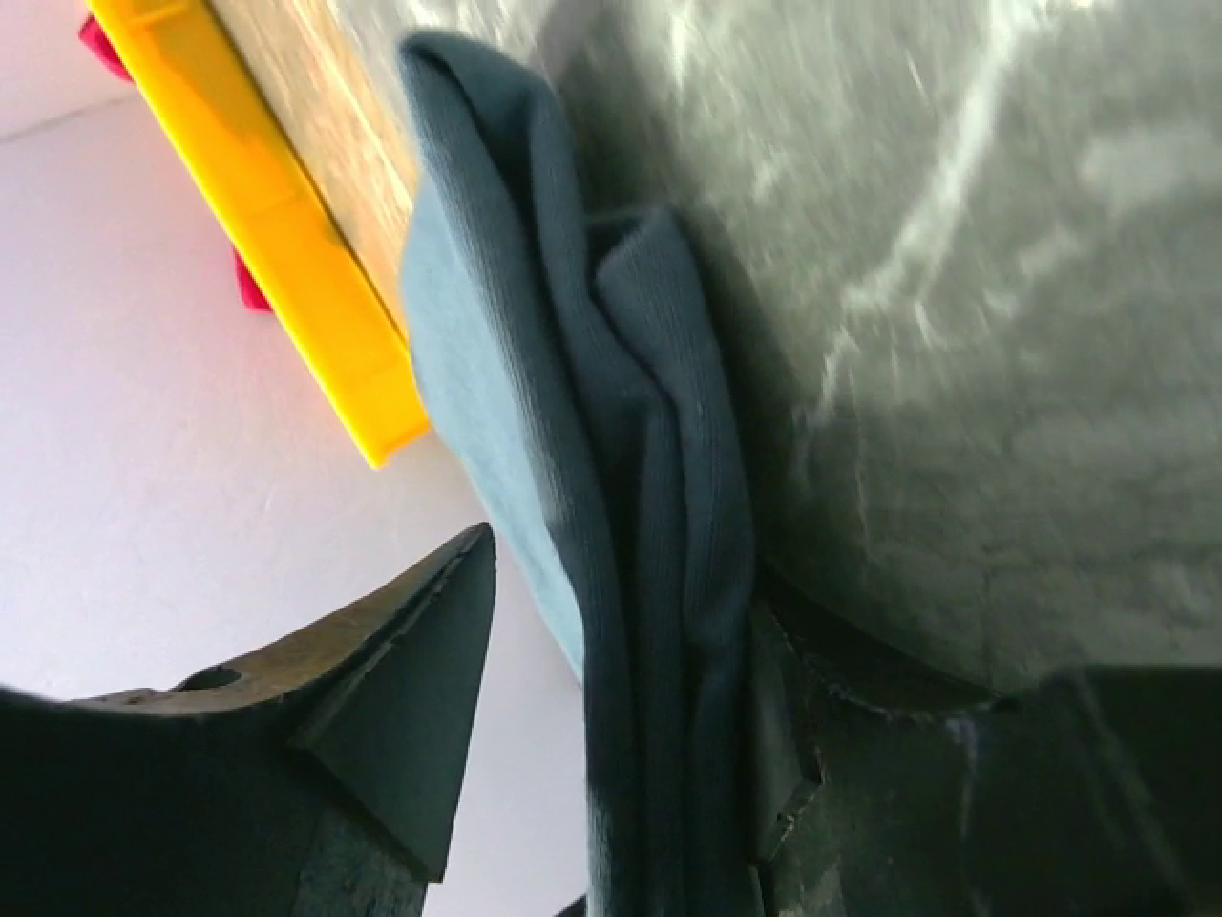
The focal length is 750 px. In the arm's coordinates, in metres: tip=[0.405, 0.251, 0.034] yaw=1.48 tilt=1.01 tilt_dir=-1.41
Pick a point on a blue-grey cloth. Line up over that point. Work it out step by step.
Blue-grey cloth: at (569, 377)
Going straight down, the gripper lands at: (686, 495)
Gap right in the image ≈ -0.003 m
Gap up in the image ≈ 0.057 m
Image right, in the arm's axes = (cos(yaw), sin(yaw)) = (cos(1.48), sin(1.48)) = (0.091, 0.996)
Image up, in the arm's axes = (-sin(yaw), cos(yaw)) = (-0.996, 0.091)
Move = gap right × image right + gap up × image up = -0.003 × (0.091, 0.996) + 0.057 × (-0.996, 0.091) = (-0.057, 0.002) m
New position = tip + move = (0.405, 0.251) + (-0.057, 0.002) = (0.348, 0.253) m
Distance to move = √((-0.057)² + 0.002²) = 0.057 m
Lined up before the move (within 0.02 m)? 0.057 ≥ 0.02, so no
